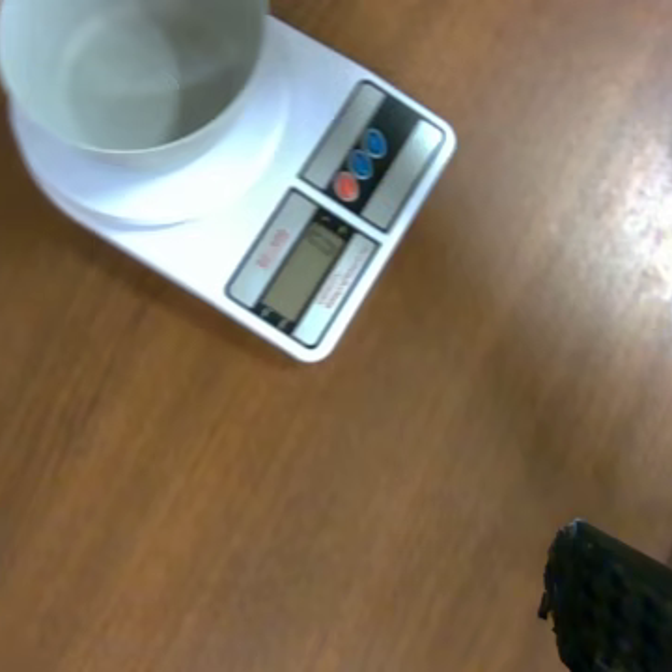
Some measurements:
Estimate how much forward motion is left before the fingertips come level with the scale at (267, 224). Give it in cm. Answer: 23.8 cm.
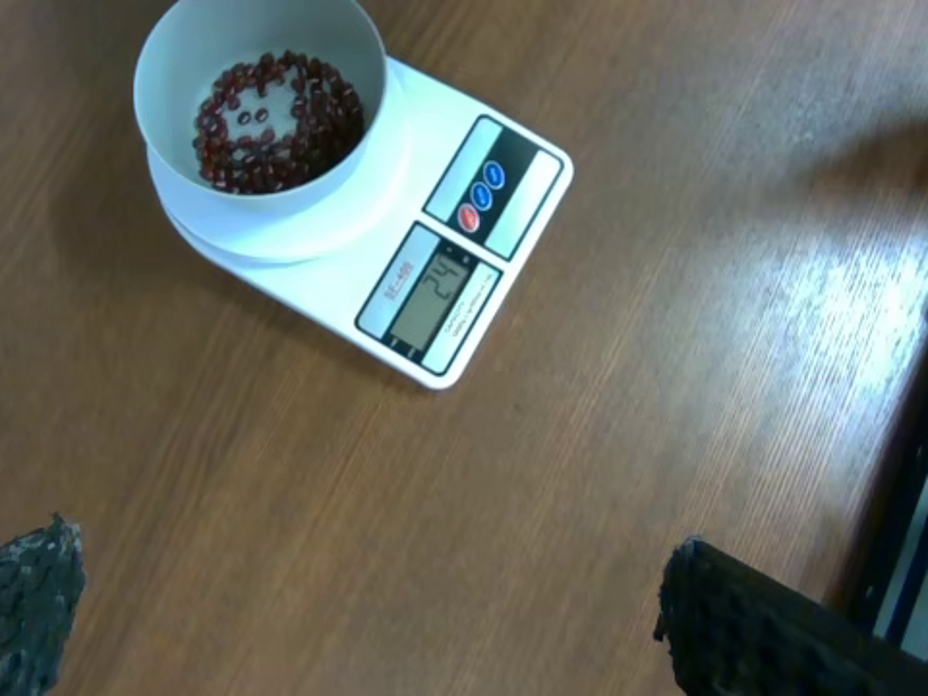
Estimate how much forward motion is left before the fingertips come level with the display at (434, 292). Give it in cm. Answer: 24.5 cm.
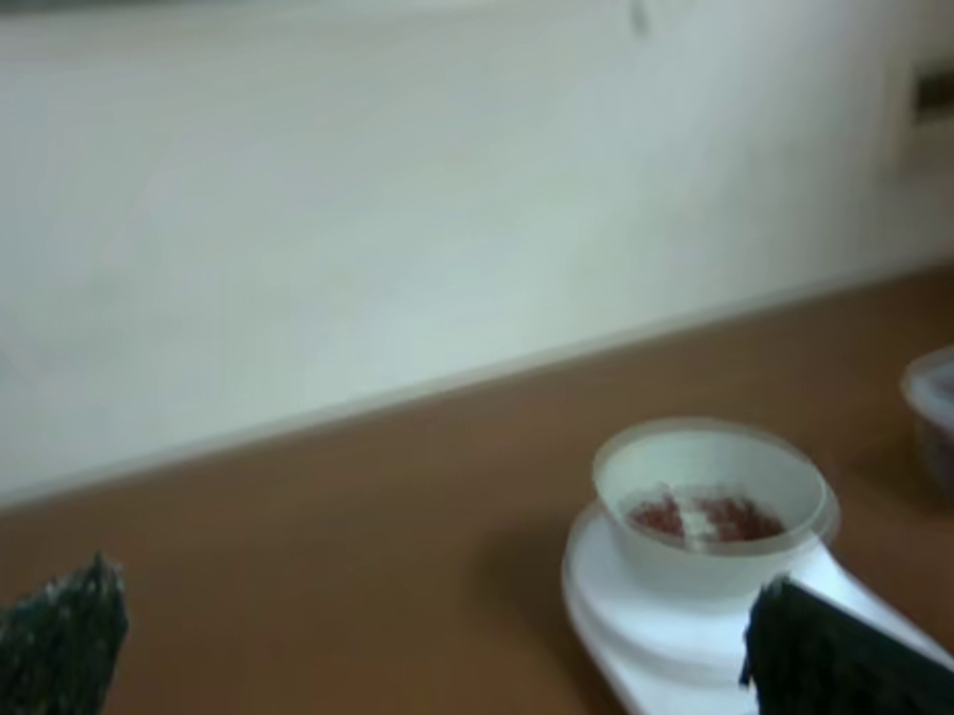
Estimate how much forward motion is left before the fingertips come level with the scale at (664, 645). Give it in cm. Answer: 17.1 cm.
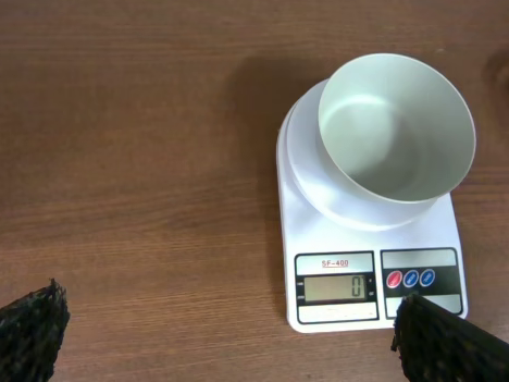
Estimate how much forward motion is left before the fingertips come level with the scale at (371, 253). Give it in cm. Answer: 17.0 cm.
